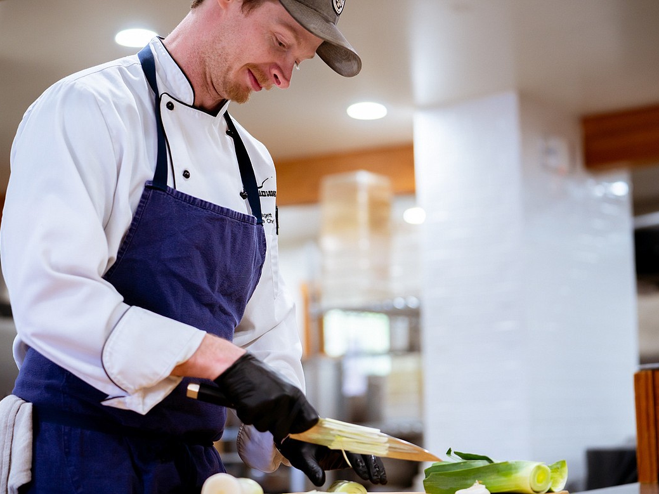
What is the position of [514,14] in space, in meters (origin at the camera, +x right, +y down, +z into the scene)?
(0.88, -1.11, 4.21)

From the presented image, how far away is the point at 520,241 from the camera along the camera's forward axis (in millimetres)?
5174

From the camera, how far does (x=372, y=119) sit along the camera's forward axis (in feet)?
19.2

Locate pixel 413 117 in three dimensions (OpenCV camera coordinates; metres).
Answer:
(0.55, -0.86, 5.82)

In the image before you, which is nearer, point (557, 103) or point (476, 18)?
point (476, 18)

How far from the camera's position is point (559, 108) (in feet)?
18.6

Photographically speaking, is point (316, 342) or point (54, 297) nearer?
point (54, 297)

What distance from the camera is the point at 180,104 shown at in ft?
5.43

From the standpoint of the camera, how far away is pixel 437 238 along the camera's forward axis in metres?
5.52

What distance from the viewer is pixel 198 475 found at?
5.12 feet

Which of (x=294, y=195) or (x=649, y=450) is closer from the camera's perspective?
(x=649, y=450)

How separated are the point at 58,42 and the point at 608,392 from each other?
3.97m

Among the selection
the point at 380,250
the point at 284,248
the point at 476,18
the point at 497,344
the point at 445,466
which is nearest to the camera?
the point at 445,466

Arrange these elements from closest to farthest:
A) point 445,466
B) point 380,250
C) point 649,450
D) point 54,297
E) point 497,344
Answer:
point 54,297, point 445,466, point 649,450, point 497,344, point 380,250

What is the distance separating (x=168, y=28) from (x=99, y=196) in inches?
128

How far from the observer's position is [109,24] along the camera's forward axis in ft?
14.4

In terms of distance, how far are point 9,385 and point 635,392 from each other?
5.40m

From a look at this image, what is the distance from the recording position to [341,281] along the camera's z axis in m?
6.39

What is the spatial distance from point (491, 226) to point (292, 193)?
1.98 meters

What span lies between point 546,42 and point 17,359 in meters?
3.64

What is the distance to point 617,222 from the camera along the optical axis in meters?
6.01

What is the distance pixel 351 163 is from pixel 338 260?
79cm

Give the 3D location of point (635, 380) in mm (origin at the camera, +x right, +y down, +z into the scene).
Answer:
(881, 384, 2545)
